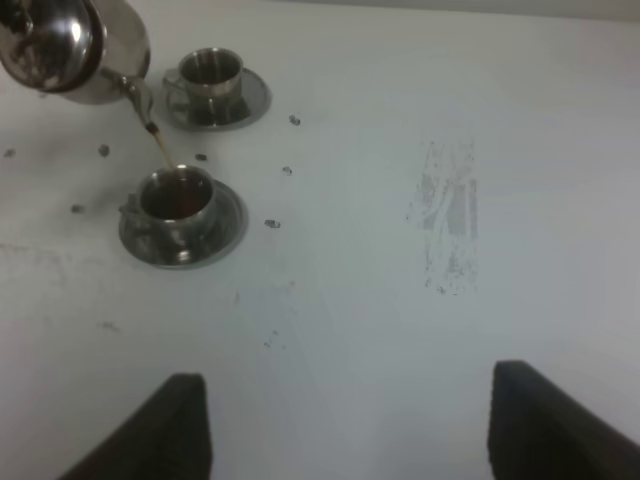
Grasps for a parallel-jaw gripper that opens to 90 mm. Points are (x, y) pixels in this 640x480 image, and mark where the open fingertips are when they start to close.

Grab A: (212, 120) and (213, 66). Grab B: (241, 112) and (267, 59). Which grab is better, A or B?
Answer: A

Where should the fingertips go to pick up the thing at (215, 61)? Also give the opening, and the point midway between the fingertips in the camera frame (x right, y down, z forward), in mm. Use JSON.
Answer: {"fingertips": [[170, 114], [263, 103]], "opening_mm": 86, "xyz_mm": [-93, -124, 556]}

